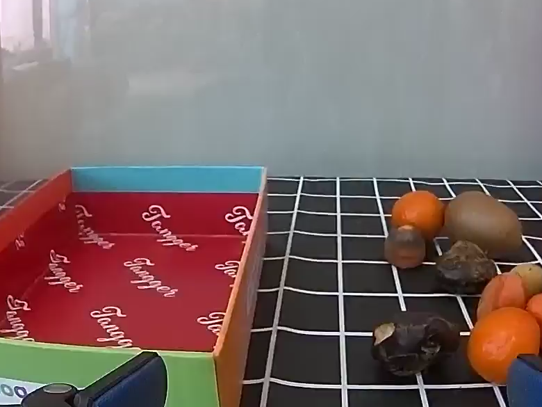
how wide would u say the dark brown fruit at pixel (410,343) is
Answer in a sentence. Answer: The estimated width of the dark brown fruit at pixel (410,343) is 0.040 meters.
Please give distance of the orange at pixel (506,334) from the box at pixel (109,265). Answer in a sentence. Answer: Taking depth into account, the orange at pixel (506,334) and the box at pixel (109,265) are 0.276 meters apart.
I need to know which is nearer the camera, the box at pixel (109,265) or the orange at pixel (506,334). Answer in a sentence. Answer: Of the box at pixel (109,265) and the orange at pixel (506,334), the one in front from the camera's view is the orange.
